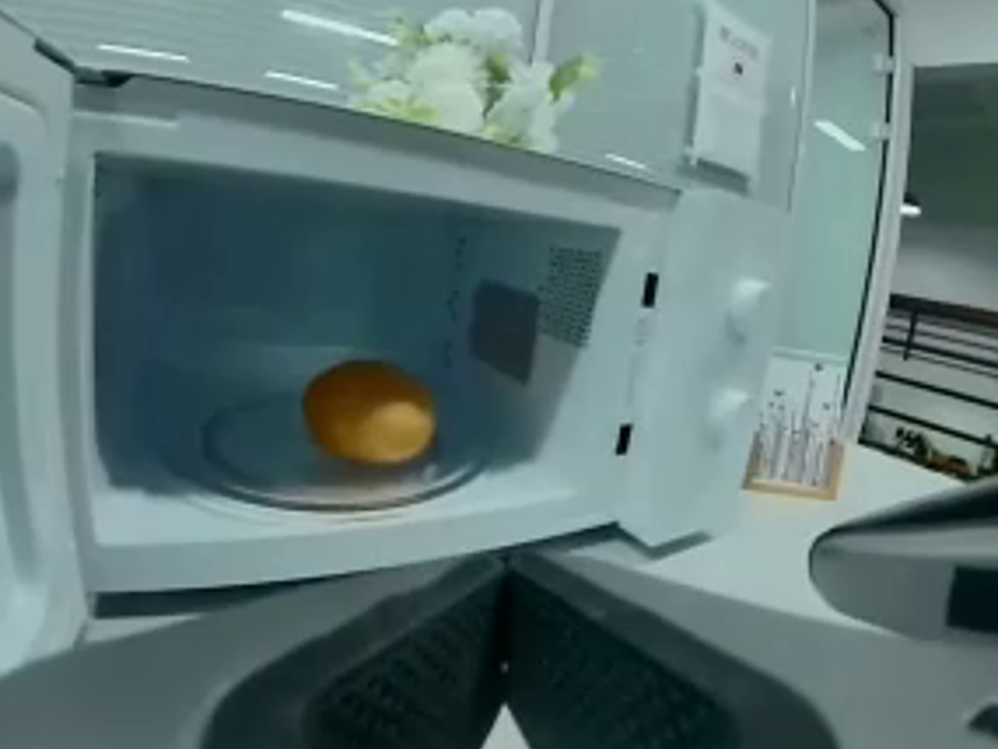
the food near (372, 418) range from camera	30.5 centimeters
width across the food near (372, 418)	8.2 centimeters
